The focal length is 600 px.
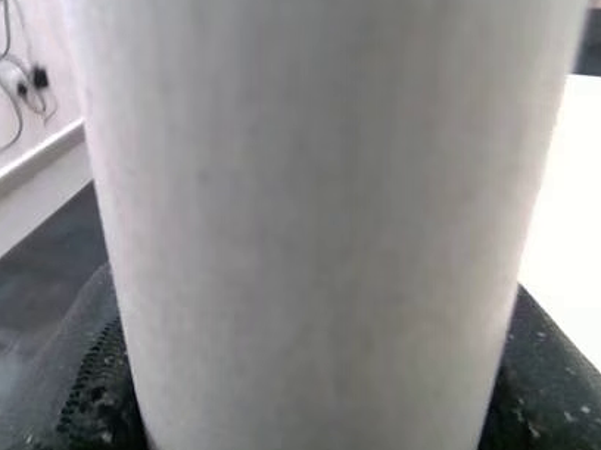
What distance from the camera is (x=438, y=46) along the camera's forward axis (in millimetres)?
45

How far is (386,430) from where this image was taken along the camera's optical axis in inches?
2.26

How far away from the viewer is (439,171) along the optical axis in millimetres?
50

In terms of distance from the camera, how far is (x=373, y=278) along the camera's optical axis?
53 millimetres

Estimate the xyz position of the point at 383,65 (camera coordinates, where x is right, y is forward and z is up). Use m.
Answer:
(0.006, 0.045, 0.012)

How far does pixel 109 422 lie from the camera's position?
0.198 ft

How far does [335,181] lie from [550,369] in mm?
34

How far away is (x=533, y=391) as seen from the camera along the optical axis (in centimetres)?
6.5

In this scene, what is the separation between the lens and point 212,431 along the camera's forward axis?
0.06 m

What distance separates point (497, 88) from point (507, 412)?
34 millimetres

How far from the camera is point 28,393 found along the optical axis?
0.06m

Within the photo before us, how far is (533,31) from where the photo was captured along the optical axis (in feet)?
0.15

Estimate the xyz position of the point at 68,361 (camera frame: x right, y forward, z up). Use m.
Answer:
(-0.025, 0.063, -0.015)

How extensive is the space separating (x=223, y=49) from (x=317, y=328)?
0.086ft

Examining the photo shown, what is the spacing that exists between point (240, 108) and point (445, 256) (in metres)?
0.02

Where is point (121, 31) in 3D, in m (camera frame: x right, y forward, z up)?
(-0.014, 0.046, 0.016)

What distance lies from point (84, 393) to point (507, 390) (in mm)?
43
